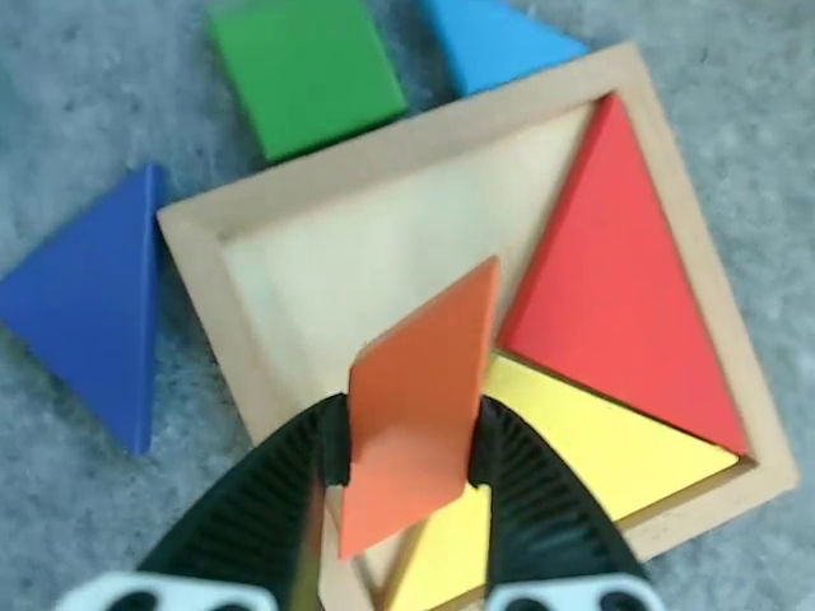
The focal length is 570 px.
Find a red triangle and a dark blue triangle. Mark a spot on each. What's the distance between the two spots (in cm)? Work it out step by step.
Red triangle: pixel (611, 307), depth ~ 14.0 cm
Dark blue triangle: pixel (96, 307), depth ~ 12.2 cm
Gap in the image plane ~ 11.5 cm
Depth gap = 14.0 - 12.2 = 1.8 cm
Total distance = sqrt(gap in the image plane**2 + depth gap**2) = sqrt(11.5**2 + 1.8**2) = 11.6 cm
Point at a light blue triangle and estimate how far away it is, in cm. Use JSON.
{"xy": [490, 38], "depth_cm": 13.7}
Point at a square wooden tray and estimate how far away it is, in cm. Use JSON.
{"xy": [383, 155], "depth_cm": 13.3}
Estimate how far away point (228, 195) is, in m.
0.127
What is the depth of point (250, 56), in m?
0.128
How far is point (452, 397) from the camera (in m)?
0.109
